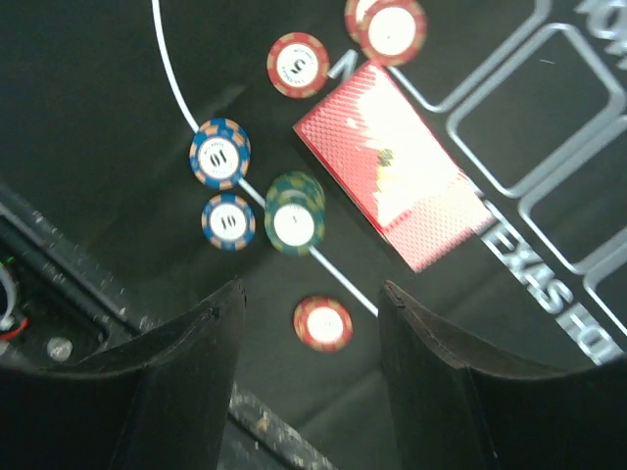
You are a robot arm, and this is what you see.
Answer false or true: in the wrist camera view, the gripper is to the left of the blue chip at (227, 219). False
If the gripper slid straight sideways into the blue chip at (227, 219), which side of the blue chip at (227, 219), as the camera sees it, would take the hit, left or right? Right
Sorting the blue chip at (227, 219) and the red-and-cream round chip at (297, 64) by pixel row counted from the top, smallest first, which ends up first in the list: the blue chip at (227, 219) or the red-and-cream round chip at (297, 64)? The red-and-cream round chip
